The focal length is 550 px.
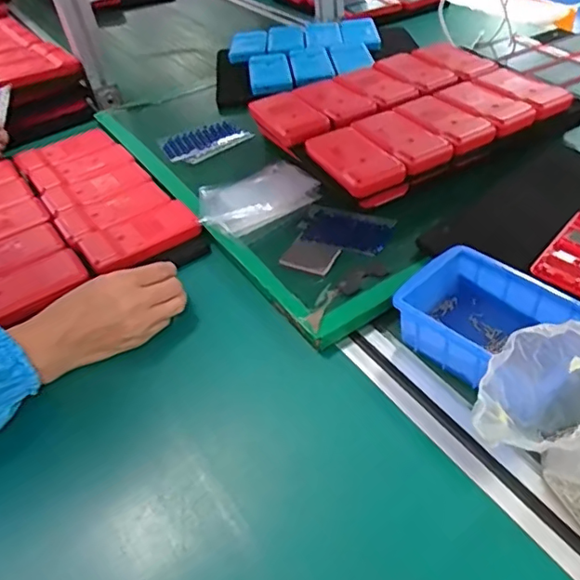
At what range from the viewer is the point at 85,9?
838mm

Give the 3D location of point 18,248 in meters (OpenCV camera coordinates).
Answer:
(-0.290, -0.044, 0.624)

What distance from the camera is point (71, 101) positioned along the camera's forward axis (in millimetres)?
885

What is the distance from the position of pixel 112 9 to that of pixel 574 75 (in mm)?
1051

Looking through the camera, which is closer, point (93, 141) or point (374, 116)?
point (374, 116)

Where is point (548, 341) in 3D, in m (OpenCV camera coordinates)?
(0.170, 0.034, 0.345)

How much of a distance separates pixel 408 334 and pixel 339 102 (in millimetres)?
344

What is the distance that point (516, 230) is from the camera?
591mm

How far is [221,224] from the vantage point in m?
0.607

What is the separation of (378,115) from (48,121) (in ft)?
1.690

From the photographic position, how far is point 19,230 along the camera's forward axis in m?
0.646

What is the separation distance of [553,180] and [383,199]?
220mm

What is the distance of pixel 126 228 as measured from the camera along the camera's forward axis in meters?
0.633

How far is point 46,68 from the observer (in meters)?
0.877

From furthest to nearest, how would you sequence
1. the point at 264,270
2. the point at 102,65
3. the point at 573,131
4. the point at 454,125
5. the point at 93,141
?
the point at 102,65, the point at 93,141, the point at 573,131, the point at 454,125, the point at 264,270

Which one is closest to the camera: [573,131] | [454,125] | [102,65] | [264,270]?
[264,270]

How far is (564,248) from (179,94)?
0.648 meters

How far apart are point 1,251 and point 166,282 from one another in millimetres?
227

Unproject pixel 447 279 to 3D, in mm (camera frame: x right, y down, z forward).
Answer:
(145, -10, 495)

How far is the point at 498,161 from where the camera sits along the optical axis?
0.636 meters

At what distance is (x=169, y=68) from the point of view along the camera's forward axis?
1.052m

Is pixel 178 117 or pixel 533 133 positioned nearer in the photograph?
pixel 533 133

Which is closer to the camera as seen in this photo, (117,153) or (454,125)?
(454,125)
